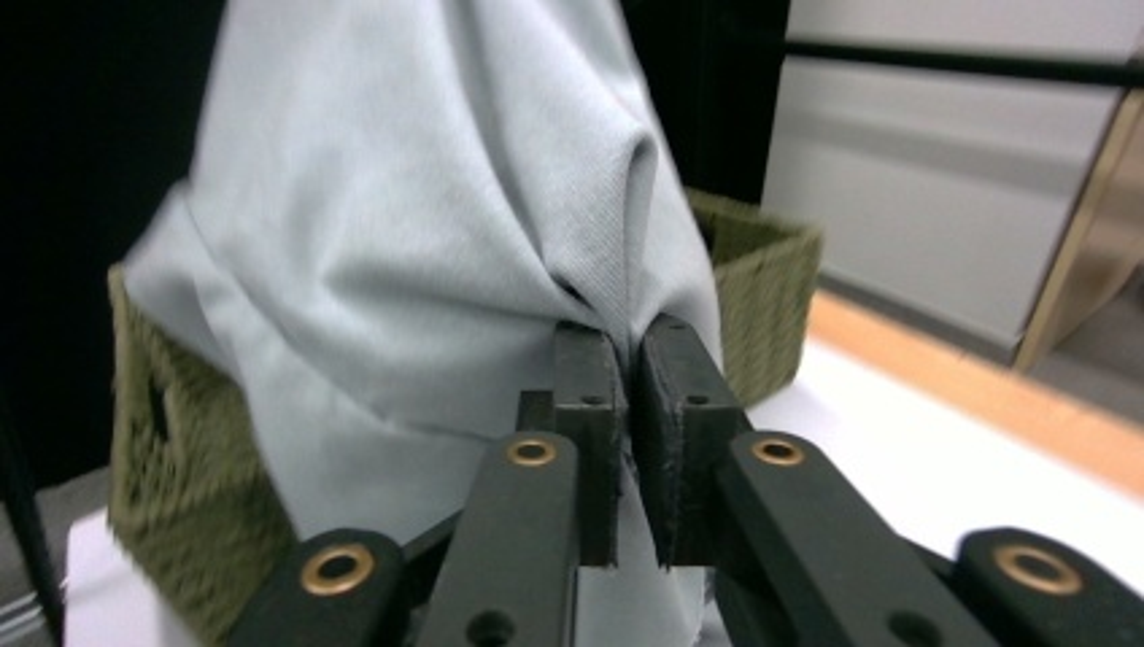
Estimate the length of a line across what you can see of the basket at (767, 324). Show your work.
Real span ≈ 12.4 cm
Edges: (753, 207), (789, 381)
Span in the image = √((789 − 753)² + (381 − 207)²) = 178 px
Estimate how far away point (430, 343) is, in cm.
10.5
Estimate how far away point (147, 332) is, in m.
0.384
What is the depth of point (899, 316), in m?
1.490
